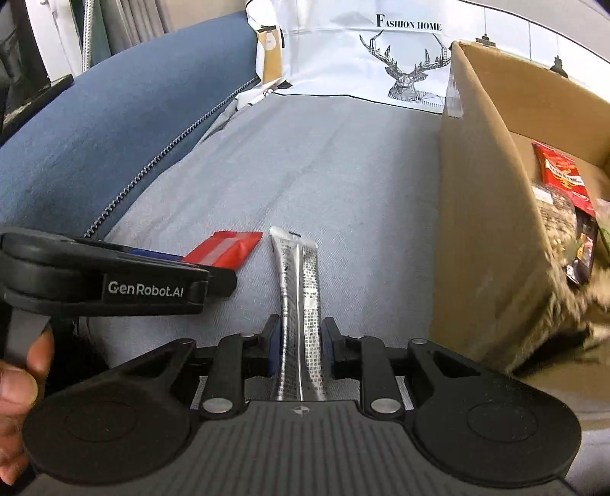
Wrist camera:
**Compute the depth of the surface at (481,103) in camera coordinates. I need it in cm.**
10.8

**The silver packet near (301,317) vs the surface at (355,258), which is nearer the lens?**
silver packet near (301,317)

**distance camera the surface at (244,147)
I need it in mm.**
329

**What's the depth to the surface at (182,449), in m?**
0.041

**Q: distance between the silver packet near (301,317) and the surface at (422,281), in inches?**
3.9

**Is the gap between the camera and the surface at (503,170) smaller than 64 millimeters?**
Nope.

